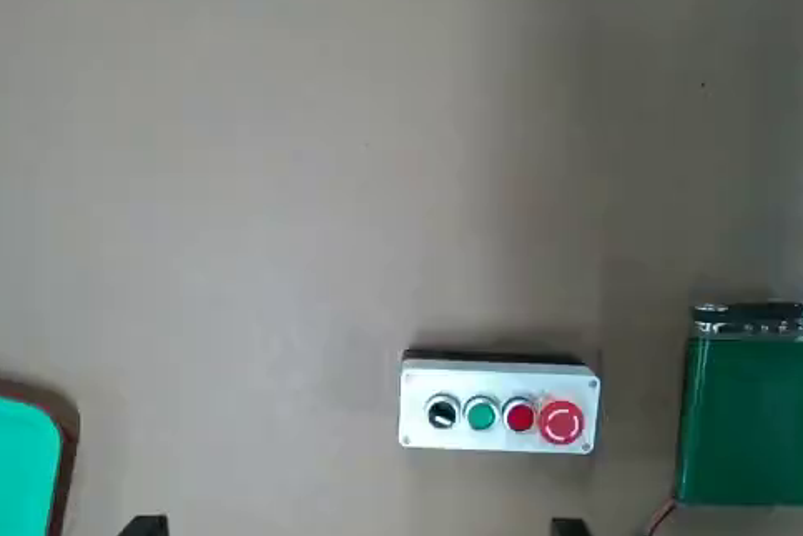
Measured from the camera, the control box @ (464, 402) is 552 mm away.
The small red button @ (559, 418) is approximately 36 mm in width.
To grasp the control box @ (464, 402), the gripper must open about 77 mm.
